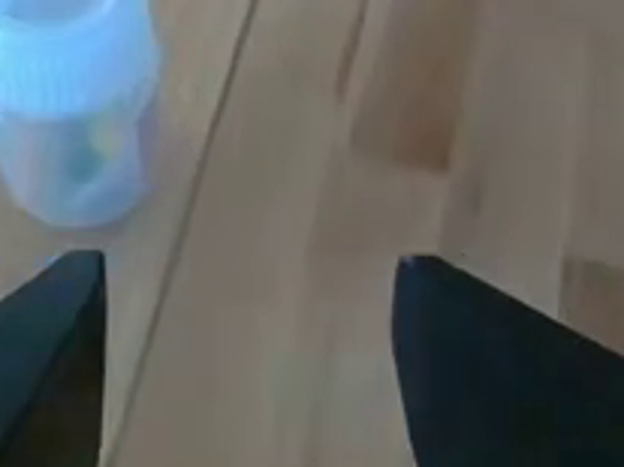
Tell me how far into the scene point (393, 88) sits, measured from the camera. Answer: about 38.8 centimeters
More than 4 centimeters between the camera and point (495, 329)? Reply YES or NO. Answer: YES
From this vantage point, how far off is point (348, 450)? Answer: about 32.9 centimeters
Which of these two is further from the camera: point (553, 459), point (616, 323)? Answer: point (616, 323)
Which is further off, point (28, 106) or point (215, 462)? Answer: point (215, 462)
